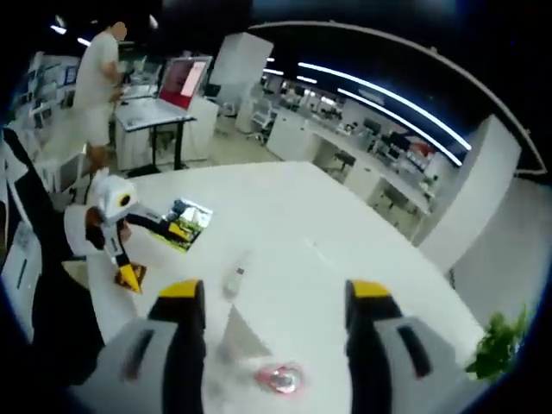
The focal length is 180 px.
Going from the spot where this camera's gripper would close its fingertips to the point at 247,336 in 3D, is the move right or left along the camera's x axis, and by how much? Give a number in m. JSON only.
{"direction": "left", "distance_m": 0.037}

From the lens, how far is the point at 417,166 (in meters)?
3.858

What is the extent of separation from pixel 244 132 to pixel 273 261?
3644mm

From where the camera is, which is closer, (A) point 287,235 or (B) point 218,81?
(A) point 287,235

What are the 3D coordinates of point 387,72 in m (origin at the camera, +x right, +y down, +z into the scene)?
(2.424, -2.852, 2.532)

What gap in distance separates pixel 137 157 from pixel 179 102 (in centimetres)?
147.1

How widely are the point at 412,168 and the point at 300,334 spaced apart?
214.96 inches

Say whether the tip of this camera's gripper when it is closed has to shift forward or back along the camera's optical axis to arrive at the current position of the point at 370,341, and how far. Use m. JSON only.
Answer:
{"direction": "back", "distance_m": 0.074}

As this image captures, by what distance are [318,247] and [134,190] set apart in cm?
49.0

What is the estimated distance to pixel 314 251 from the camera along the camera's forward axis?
0.504 m

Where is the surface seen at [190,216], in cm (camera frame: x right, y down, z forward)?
(-22.9, 3.2, 44.8)

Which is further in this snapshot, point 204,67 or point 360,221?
point 360,221

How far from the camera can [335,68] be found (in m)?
3.551

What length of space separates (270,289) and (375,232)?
23.09 inches

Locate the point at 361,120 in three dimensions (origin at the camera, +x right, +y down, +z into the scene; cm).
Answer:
(245.1, -237.6, 430.9)

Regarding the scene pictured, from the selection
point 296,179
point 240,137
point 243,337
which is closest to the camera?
point 243,337

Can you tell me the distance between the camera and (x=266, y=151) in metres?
3.187

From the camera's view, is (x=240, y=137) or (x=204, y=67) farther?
(x=240, y=137)

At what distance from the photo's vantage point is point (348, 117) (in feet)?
14.624

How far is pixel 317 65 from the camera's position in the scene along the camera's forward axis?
3738 millimetres

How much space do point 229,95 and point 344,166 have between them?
324.7cm

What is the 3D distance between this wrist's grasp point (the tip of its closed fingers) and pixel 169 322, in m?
0.093

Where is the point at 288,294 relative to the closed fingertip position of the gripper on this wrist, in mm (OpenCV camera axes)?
(18, 146, 239)

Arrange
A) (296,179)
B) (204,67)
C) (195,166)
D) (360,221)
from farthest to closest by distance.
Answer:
(195,166) → (296,179) → (360,221) → (204,67)

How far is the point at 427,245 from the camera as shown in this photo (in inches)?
74.95

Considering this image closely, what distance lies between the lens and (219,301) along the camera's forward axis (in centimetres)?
30.4

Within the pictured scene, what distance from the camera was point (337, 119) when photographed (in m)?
4.366
